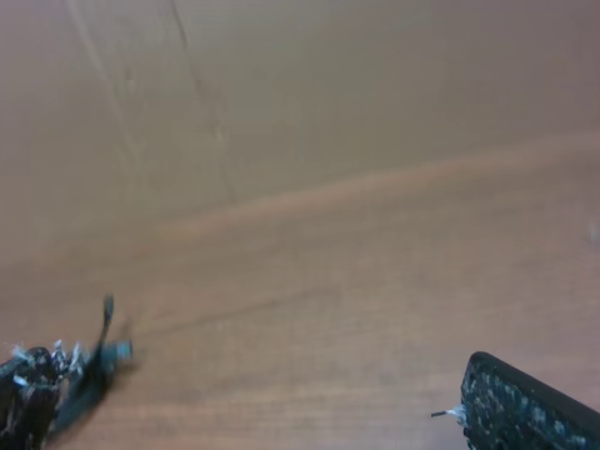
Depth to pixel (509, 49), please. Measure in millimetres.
Roughly 542 mm.
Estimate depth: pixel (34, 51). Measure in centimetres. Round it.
Pixel (34, 51) sits about 55 cm away.
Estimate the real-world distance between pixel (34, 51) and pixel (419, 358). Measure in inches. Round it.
Around 25 in, point to point.
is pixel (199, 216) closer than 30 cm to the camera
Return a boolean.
False
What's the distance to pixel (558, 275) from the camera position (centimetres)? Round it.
Approximately 35 cm.
